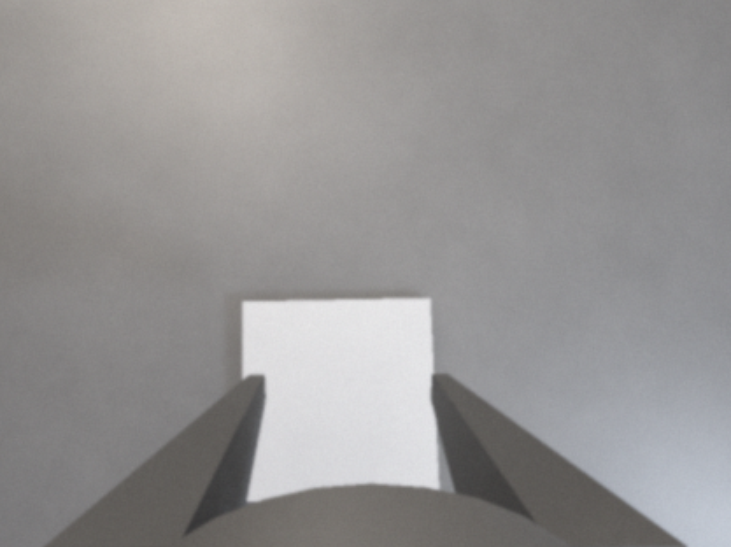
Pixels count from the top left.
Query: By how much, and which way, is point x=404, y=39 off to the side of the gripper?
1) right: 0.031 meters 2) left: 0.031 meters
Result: 1
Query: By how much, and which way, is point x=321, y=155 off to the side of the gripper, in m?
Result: Left: 0.011 meters.
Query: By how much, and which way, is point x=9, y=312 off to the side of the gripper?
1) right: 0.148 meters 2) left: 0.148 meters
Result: 2
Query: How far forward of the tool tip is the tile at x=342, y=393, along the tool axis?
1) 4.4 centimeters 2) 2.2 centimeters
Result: 1
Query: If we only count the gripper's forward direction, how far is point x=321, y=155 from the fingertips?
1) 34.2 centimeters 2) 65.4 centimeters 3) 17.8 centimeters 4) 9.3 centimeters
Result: 4
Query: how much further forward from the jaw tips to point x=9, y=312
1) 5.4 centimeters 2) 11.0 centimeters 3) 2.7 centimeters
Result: 1
